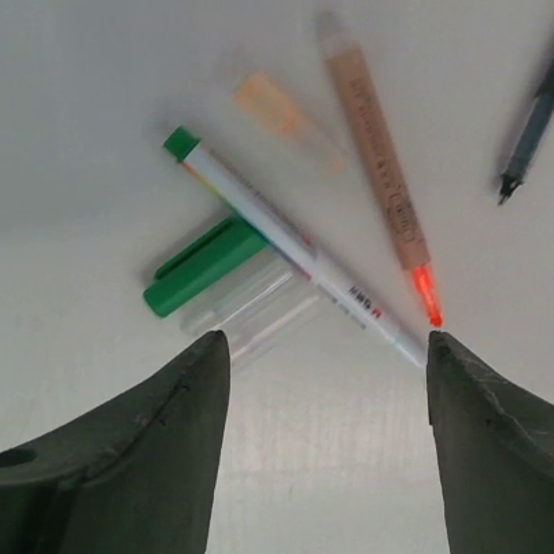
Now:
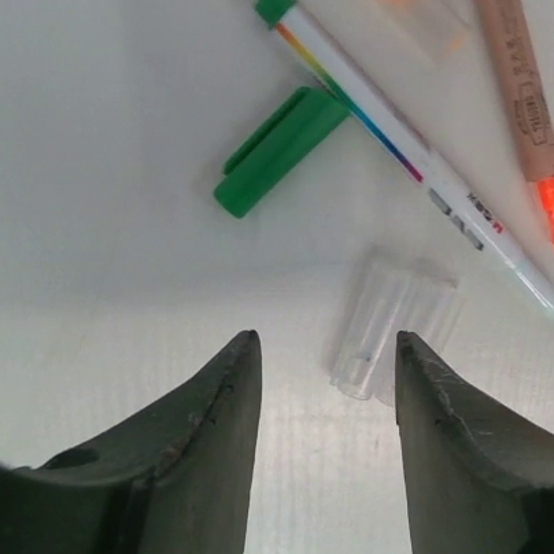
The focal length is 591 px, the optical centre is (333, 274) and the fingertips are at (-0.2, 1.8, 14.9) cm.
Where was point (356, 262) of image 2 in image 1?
[262, 348]
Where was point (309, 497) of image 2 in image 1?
[233, 539]
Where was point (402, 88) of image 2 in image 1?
[293, 203]
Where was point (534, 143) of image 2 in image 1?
[405, 240]
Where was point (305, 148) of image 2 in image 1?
[225, 269]
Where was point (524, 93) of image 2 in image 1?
[394, 202]
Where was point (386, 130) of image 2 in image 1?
[279, 242]
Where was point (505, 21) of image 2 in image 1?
[375, 146]
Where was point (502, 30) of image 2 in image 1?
[373, 154]
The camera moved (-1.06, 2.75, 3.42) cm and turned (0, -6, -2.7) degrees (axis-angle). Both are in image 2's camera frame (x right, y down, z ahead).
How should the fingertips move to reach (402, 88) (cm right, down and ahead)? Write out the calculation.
Same point in image 1: (293, 203)
Lens distortion: small
Corrected for the turn = (293, 203) rotated by (0, 6, 2.7) degrees = (358, 203)
Parallax in y = 203 - 88 = 115 px
Pixels from centre = 203 - 274 = -71 px
Depth = (focal length * move down - pixels from centre * move ahead) / parallax = (591 * 2.75 - (-71) * 3.42) / 115 = (1625.25 - (-242.82)) / 115 = 1868.07 / 115 = 16.2 cm
Right of the camera = (x - centre x) * depth / focal length = (402 - 333) * 16.2 / 591 = 1.9 cm
Down from the camera = (y - centre y) * depth / focal length = (88 - 274) * 16.2 / 591 = -5.1 cm
Offset = (right, down, depth) - fingertips = (1.9, -5.1, 16.2) - (-0.2, 1.8, 14.9) = (2.1, -6.9, 1.3) cm
Between the fingers? no
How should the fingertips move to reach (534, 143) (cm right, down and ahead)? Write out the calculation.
Same point in image 1: (405, 240)
Lens distortion: small
Corrected for the turn = (405, 240) rotated by (0, 6, 2.7) degrees = (470, 244)
Parallax in y = 244 - 143 = 101 px
Pixels from centre = 244 - 274 = -30 px
Depth = (focal length * move down - pixels from centre * move ahead) / parallax = (591 * 2.75 - (-30) * 3.42) / 101 = (1625.25 - (-102.6)) / 101 = 1727.85 / 101 = 17.1 cm
Right of the camera = (x - centre x) * depth / focal length = (534 - 333) * 17.1 / 591 = 5.8 cm
Down from the camera = (y - centre y) * depth / focal length = (143 - 274) * 17.1 / 591 = -3.8 cm
Offset = (right, down, depth) - fingertips = (5.8, -3.8, 17.1) - (-0.2, 1.8, 14.9) = (6.0, -5.6, 2.2) cm
Between the fingers? no
